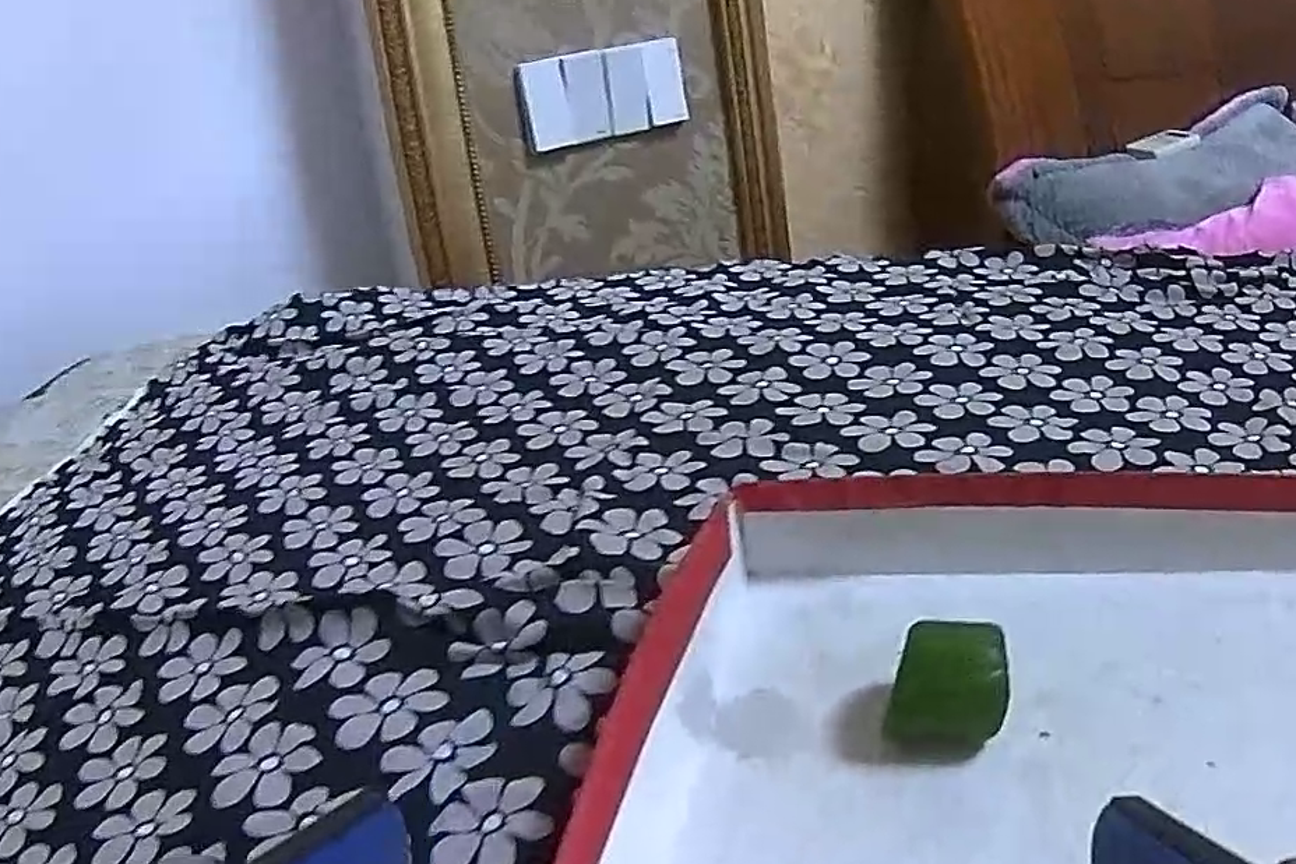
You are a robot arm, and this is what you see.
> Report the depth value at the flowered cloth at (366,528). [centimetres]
about 42.0 cm
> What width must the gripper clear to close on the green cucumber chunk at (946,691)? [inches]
about 1.2 in
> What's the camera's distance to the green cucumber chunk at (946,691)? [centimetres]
about 25.8 cm
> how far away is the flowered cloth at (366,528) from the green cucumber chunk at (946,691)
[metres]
about 0.270 m
